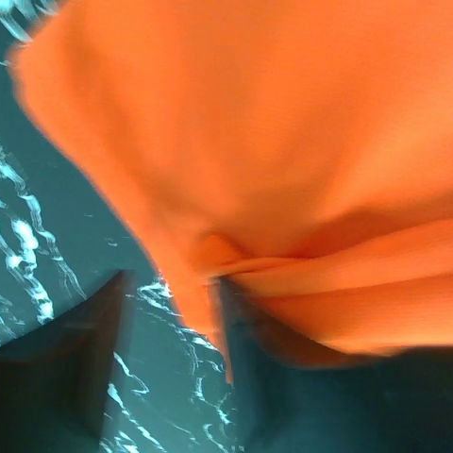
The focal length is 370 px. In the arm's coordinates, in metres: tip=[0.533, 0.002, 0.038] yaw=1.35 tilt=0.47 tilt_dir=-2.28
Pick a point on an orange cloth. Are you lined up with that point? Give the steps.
Orange cloth: pixel (280, 145)
Going straight down, the gripper lands at: (174, 272)
Gap right in the image: about 0.032 m
Gap up in the image: about 0.059 m
Image right, in the arm's axes = (cos(yaw), sin(yaw)) = (cos(1.35), sin(1.35)) = (0.219, 0.976)
Image up, in the arm's axes = (-sin(yaw), cos(yaw)) = (-0.976, 0.219)
Move = gap right * image right + gap up * image up = 0.032 * (0.219, 0.976) + 0.059 * (-0.976, 0.219) = (-0.051, 0.044) m
Target = tip + move = (0.533, 0.002) + (-0.051, 0.044) = (0.482, 0.046) m
Distance to move = sqrt((-0.051)^2 + 0.044^2) = 0.067 m
Lined up (within 0.02 m)? 0.067 >= 0.02, so no
